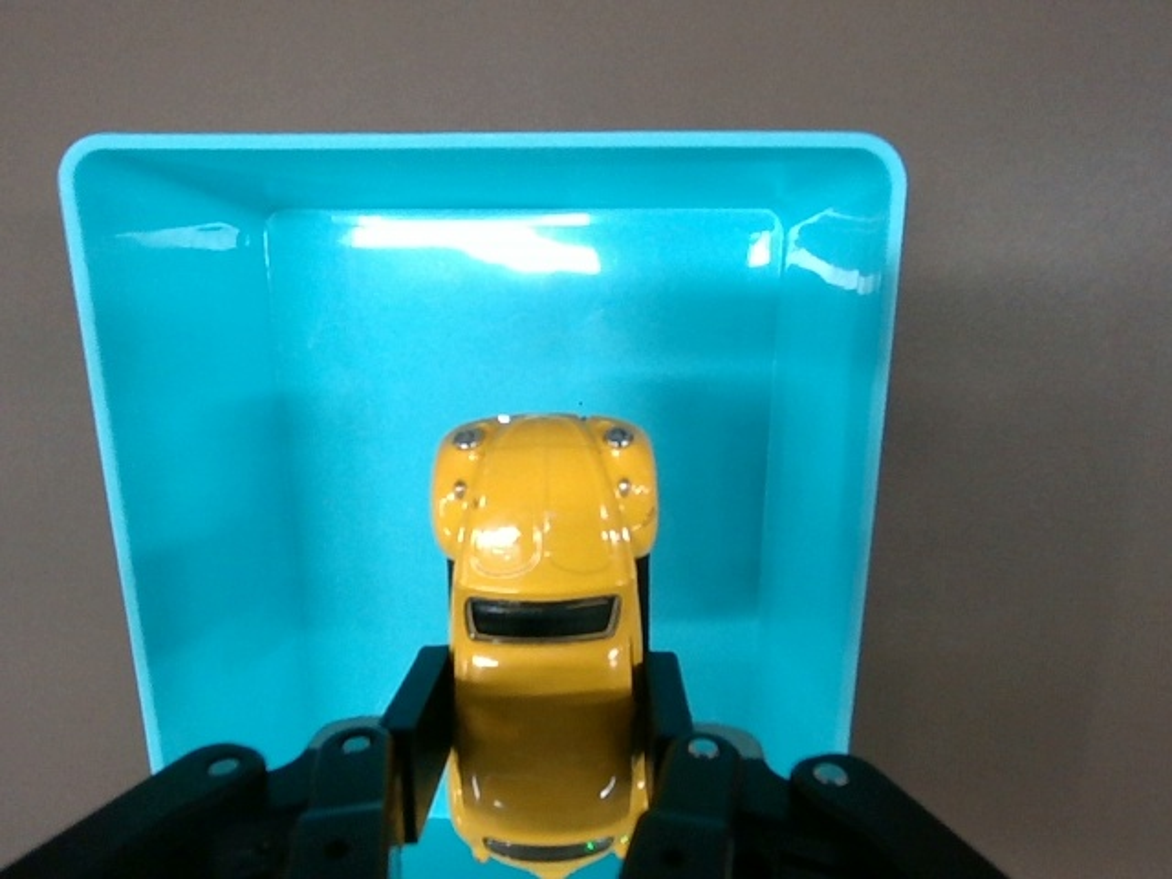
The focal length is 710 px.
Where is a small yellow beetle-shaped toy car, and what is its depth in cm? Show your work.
Pixel: (544, 612)
Edges: (453, 647), (645, 647)
Size in pixels = 645 - 453 = 192 px
Real size ≈ 3.9 cm
Depth = focal length × real size / size in pixels = 710 × 3.9 / 192 = 14.4 cm
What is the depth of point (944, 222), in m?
0.293
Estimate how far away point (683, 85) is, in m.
0.285
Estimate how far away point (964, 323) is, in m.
0.302
